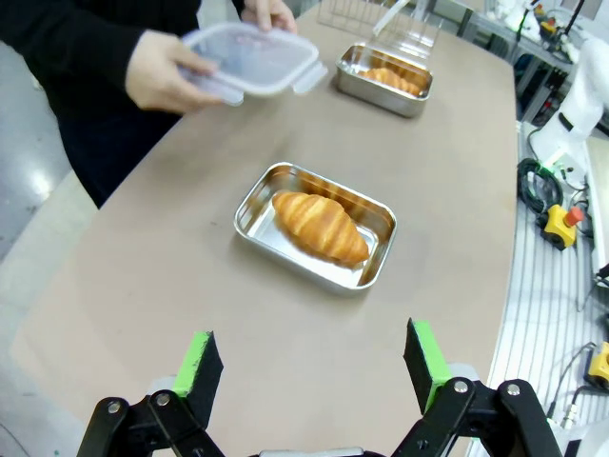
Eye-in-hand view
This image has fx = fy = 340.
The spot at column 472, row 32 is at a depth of 154.6 centimeters.
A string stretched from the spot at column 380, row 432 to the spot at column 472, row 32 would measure 204.0 centimeters.
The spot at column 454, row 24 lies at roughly 275.9 centimeters from the camera.
